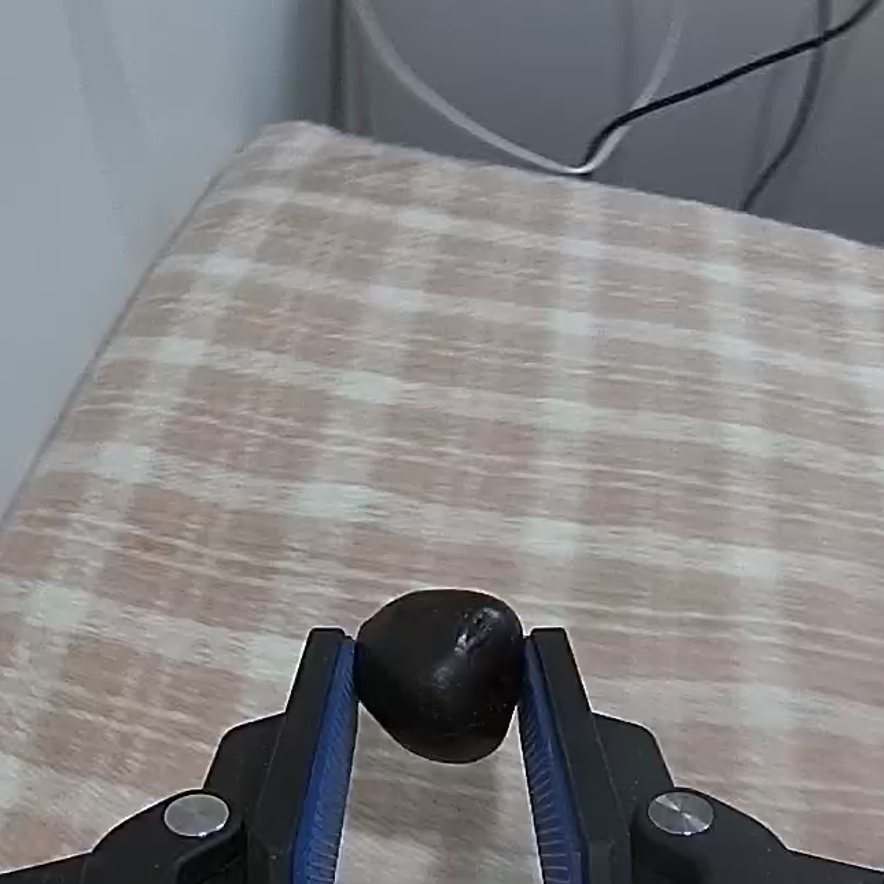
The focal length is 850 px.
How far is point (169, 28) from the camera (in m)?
0.217
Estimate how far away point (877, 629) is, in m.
0.176
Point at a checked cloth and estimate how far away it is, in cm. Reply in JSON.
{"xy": [590, 376], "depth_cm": 22.4}
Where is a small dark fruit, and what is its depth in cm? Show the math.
Pixel: (442, 677)
Endpoints: (433, 761), (442, 590)
Apparent span = √((442 − 433)² + (761 − 590)²) = 171 px
Real span ≈ 2.4 cm
Depth = focal length × real span ÷ apparent span = 850 × 2.4 ÷ 171 = 11.9 cm
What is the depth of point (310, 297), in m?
0.235
